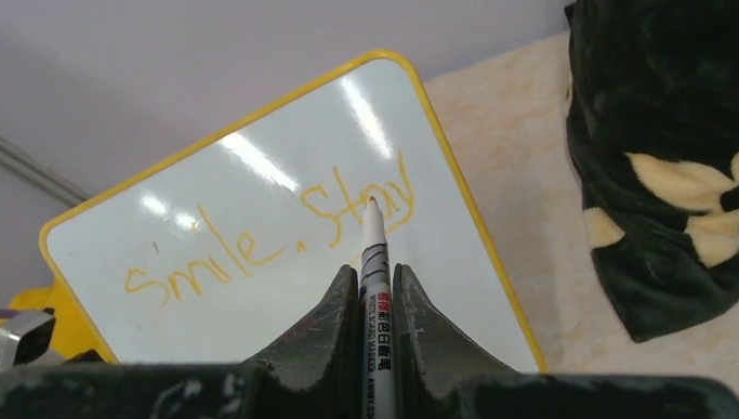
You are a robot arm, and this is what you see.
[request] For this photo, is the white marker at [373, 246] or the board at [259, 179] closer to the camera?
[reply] That's the white marker.
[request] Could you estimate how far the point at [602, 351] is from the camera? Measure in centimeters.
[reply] 37.1 centimeters, roughly.
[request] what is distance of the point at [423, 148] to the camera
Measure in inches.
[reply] Its depth is about 12.4 inches.
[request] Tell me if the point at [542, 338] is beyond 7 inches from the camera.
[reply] Yes.
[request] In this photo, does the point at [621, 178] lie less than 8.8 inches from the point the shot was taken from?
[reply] No.
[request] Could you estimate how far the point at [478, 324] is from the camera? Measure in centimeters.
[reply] Depth: 34.1 centimeters.
